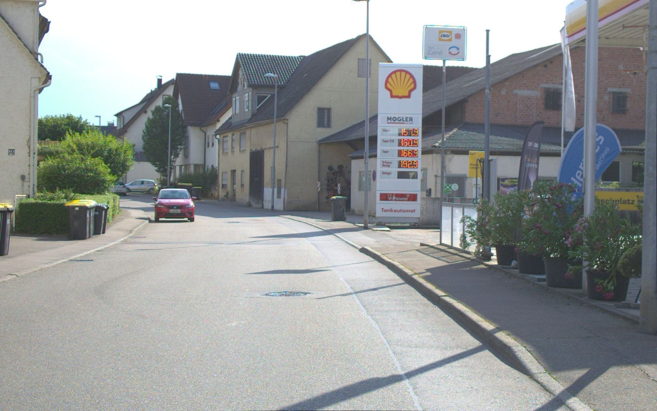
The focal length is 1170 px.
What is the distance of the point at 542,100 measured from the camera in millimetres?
61874

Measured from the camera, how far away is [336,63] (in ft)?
246

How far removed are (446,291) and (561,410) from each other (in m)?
7.99

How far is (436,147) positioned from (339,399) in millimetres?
43478

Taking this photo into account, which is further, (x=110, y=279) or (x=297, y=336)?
(x=110, y=279)

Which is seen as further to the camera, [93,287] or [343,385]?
[93,287]

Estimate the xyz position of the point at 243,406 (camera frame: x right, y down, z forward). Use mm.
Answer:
(-588, 1445, 8329)

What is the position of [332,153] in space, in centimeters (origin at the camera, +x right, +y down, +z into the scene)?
(39, -293, 7229)

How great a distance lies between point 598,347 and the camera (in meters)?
10.4

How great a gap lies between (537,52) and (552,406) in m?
65.5

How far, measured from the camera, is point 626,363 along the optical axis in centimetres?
974

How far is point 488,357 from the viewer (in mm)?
10716

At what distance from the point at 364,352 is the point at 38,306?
5834 mm

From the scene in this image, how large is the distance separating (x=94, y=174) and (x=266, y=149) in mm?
30662

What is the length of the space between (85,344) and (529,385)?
4644 mm

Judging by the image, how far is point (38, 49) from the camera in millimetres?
38644

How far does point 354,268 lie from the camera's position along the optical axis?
869 inches

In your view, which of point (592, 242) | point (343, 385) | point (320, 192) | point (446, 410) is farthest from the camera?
point (320, 192)

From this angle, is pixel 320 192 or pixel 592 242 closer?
pixel 592 242

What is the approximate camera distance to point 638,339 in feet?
35.4

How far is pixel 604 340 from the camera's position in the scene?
10799 millimetres

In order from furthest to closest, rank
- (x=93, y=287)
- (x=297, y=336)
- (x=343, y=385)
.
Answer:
(x=93, y=287) → (x=297, y=336) → (x=343, y=385)

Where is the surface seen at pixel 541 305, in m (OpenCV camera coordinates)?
(2.56, 1.23, 13.94)
